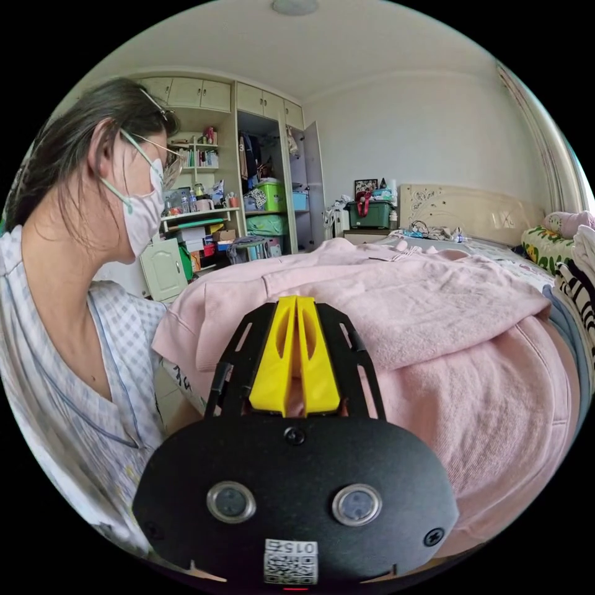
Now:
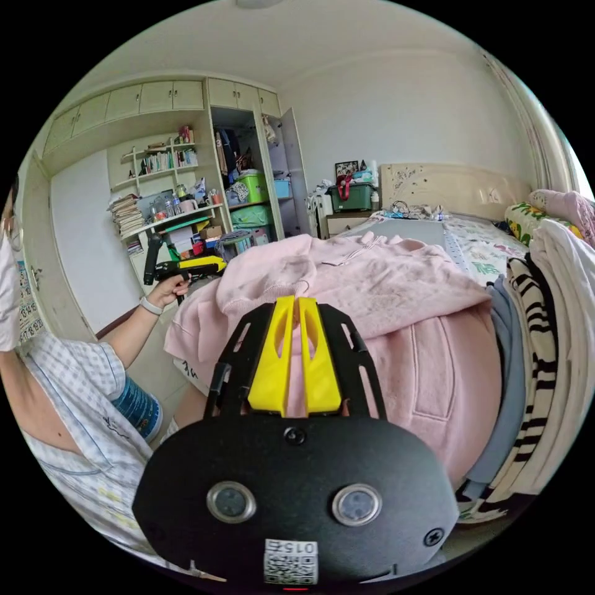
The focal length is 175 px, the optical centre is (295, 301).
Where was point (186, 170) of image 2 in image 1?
[206, 170]
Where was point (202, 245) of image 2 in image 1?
[214, 247]
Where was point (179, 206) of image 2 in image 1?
[195, 204]
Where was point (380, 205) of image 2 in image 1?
[397, 224]
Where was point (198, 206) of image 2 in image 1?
[214, 206]
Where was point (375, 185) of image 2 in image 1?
[394, 204]
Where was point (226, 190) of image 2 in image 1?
[244, 195]
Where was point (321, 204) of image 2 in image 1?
[339, 218]
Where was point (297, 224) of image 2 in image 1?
[311, 238]
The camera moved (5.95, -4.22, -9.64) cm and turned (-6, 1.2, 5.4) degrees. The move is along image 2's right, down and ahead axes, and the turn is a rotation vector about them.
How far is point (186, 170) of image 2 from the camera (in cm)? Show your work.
In image 1: (206, 170)
Lens distortion: too large to triangulate
Depth ≈ 149.6 cm
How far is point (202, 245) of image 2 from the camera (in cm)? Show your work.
In image 1: (214, 247)
Lens distortion: too large to triangulate
Depth ≈ 177.9 cm
